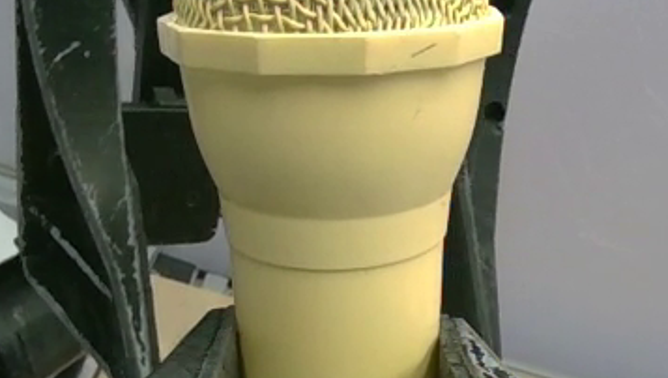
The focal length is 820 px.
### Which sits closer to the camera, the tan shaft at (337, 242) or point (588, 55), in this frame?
The tan shaft at (337, 242).

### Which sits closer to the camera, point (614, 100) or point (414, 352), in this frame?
Point (414, 352).

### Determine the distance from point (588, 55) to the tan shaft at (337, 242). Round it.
60 cm.

